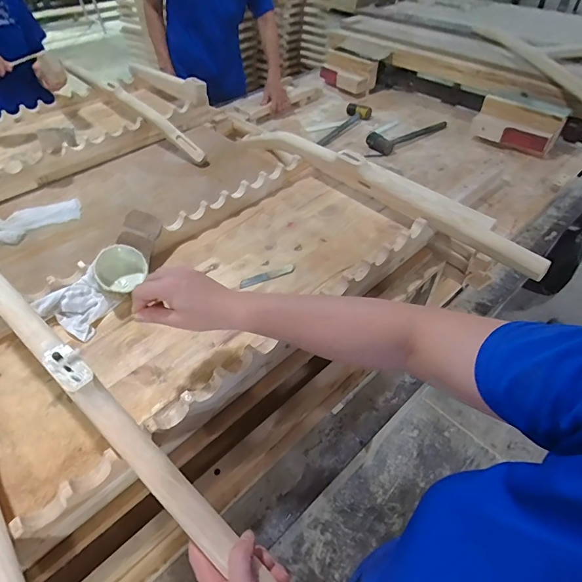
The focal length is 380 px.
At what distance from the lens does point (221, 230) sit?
29.79 inches

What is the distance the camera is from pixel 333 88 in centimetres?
157.6

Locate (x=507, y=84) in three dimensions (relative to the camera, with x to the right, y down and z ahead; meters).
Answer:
(0.778, -0.741, 1.362)

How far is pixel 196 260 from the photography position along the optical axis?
27.75 inches

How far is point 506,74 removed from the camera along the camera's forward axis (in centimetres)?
134.5

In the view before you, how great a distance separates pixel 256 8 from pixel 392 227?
3.750 feet

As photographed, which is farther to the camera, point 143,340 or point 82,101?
point 82,101

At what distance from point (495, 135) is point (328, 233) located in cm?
92.0

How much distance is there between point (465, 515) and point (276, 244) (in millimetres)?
538

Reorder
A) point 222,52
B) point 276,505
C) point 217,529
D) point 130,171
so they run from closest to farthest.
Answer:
point 217,529, point 276,505, point 130,171, point 222,52

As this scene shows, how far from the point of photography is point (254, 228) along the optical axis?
2.487ft

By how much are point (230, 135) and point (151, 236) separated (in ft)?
2.489

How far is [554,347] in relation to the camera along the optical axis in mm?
267

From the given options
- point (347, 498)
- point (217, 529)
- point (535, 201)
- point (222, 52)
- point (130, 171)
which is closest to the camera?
point (217, 529)

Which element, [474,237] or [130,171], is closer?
[474,237]

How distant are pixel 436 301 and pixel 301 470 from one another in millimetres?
487

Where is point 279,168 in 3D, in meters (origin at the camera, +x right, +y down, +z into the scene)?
(-0.025, -0.269, 0.829)

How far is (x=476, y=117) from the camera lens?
133.5 centimetres

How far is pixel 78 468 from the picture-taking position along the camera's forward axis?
0.451 m

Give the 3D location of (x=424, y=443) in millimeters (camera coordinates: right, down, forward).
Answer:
(486, 555, 1380)

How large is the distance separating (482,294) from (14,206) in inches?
42.55

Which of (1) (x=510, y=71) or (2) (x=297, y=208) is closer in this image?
(2) (x=297, y=208)

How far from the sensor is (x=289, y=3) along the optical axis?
231.9cm
